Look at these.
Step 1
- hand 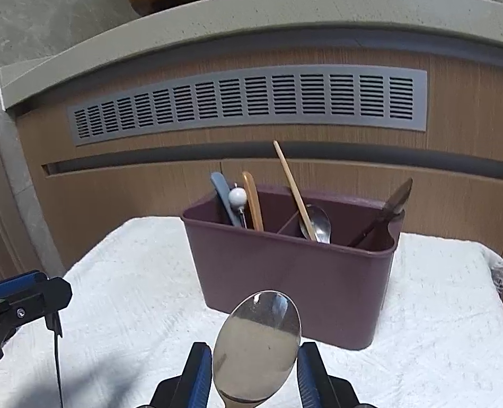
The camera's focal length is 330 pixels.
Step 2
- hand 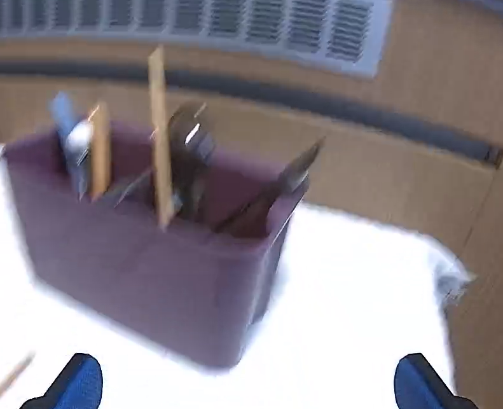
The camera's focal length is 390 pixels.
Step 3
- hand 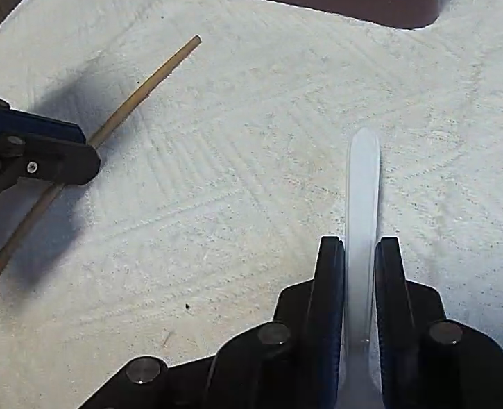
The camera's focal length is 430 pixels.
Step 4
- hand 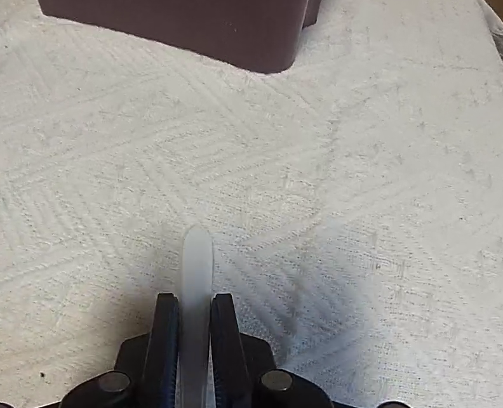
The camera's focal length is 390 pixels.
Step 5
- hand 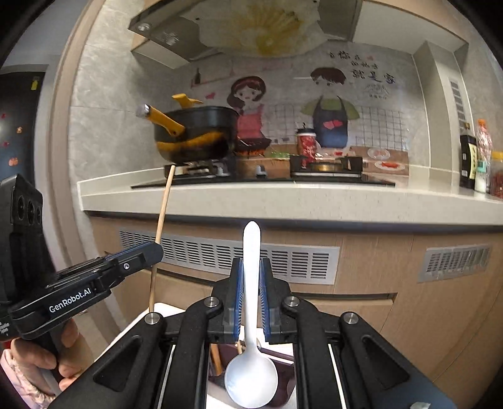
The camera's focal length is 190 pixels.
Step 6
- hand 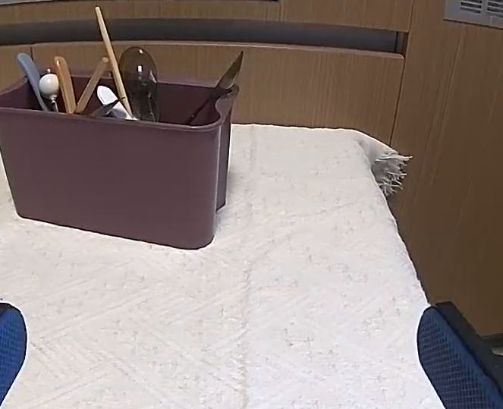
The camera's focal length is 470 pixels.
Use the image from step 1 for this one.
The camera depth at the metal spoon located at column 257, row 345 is 4.6 inches.
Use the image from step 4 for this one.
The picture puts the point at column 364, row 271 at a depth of 5.7 inches.
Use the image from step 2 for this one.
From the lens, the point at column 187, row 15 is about 13.4 inches away.
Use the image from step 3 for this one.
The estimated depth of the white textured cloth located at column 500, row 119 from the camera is 6.0 inches.
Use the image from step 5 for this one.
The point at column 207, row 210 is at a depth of 13.3 inches.
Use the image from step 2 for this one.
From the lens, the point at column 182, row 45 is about 14.1 inches away.
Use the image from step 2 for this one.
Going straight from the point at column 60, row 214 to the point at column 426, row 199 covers 13.3 inches.
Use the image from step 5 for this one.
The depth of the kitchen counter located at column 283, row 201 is 11.6 inches.
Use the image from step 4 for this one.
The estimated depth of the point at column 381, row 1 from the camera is 9.9 inches.
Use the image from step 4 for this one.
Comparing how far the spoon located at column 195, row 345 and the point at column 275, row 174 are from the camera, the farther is the point at column 275, row 174.
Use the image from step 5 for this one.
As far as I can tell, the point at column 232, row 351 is 10.0 inches from the camera.
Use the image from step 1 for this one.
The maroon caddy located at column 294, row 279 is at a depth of 9.9 inches.
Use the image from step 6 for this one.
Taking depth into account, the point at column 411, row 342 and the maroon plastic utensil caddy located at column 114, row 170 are 9.3 inches apart.
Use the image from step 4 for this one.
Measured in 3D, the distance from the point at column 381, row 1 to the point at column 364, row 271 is 8.3 inches.
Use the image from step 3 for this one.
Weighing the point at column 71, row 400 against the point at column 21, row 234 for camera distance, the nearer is the point at column 71, row 400.
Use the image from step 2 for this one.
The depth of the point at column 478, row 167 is 13.8 inches.
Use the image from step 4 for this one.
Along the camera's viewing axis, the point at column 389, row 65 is 8.2 inches out.
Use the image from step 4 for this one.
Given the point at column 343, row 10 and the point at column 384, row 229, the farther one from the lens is the point at column 343, row 10.
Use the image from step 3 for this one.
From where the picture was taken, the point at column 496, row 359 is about 2.6 inches away.
